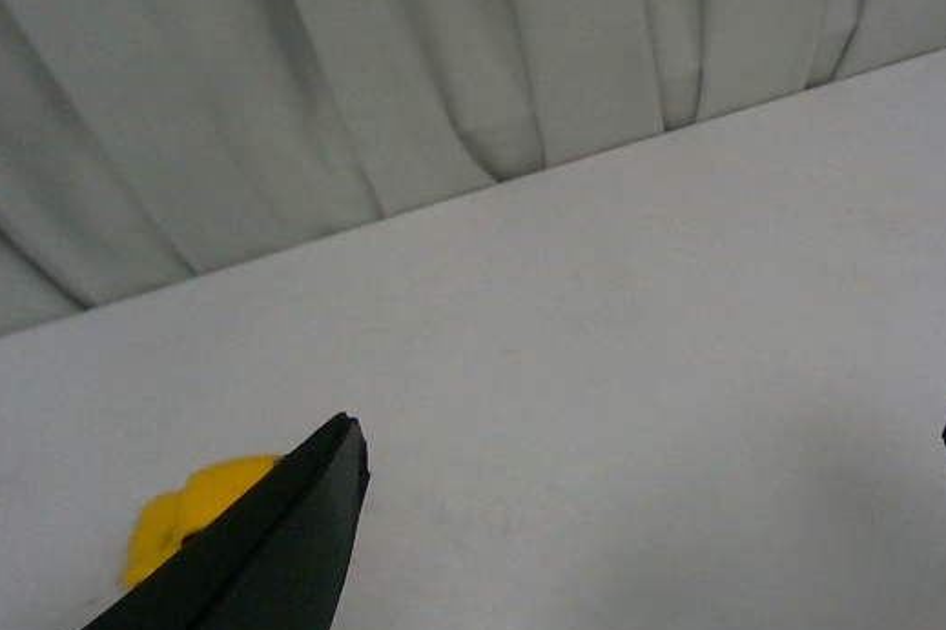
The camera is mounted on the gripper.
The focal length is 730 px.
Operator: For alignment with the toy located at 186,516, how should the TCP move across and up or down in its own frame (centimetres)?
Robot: Move the gripper 18.3 centimetres to the left and 20.0 centimetres down.
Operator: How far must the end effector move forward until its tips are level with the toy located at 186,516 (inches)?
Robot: The toy located at 186,516 is 5.9 inches ahead.
